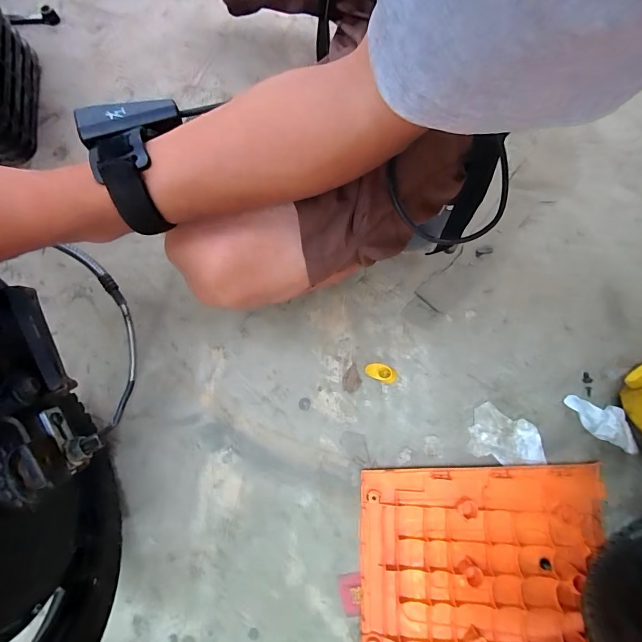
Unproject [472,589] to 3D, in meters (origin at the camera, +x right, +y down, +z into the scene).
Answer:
(0.194, 0.345, 0.447)

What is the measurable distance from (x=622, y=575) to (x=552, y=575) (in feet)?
0.239

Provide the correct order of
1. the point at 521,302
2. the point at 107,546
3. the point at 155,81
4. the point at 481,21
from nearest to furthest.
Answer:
the point at 481,21 < the point at 107,546 < the point at 521,302 < the point at 155,81

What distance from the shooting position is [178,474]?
0.492m

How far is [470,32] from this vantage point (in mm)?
147

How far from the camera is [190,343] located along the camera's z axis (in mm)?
540

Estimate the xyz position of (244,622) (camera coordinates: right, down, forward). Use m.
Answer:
(-0.099, 0.388, 0.447)

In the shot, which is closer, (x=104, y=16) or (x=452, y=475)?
(x=452, y=475)

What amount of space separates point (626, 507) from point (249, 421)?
21.58 inches

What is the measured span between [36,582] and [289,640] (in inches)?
11.97

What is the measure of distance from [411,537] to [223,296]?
1.333 ft

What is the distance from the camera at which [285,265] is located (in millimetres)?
289

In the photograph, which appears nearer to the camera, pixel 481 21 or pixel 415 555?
pixel 481 21

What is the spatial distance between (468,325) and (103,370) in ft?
1.871

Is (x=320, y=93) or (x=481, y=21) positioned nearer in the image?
(x=481, y=21)

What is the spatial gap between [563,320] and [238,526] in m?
0.570

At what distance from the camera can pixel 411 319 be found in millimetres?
549

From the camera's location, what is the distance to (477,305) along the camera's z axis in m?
0.552

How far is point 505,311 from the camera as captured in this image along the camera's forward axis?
1.799 ft

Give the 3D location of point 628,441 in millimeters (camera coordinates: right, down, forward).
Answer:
(423, 166, 478)

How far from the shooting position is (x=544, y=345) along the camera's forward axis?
1.766 feet

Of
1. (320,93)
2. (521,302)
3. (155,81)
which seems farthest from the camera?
(155,81)

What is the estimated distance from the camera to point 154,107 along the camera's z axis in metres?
0.249
